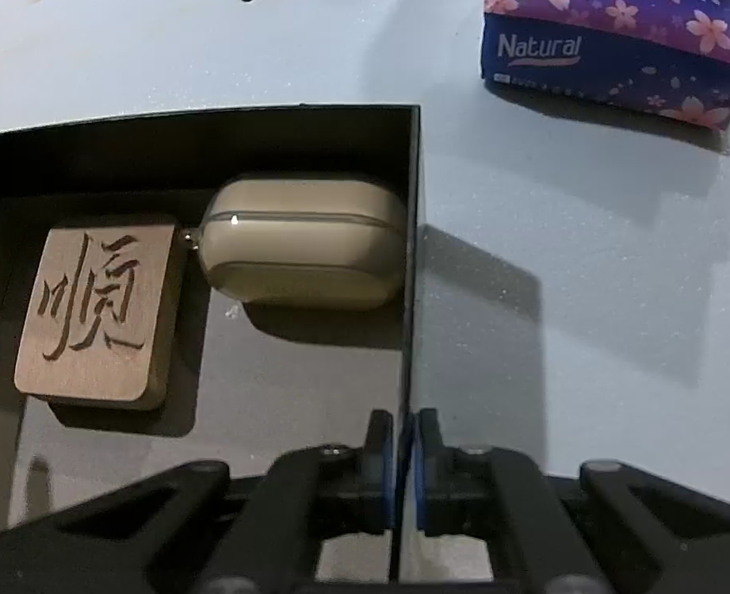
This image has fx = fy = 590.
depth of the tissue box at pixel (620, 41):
19.4 centimeters
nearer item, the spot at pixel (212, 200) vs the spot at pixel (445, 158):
the spot at pixel (212, 200)
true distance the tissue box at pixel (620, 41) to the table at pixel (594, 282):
9.3 centimeters
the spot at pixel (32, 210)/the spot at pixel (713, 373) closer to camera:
the spot at pixel (713, 373)
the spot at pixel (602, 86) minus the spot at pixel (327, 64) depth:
-4.4 centimeters
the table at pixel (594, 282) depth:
20.4 centimeters
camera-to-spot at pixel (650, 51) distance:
19.2 centimeters
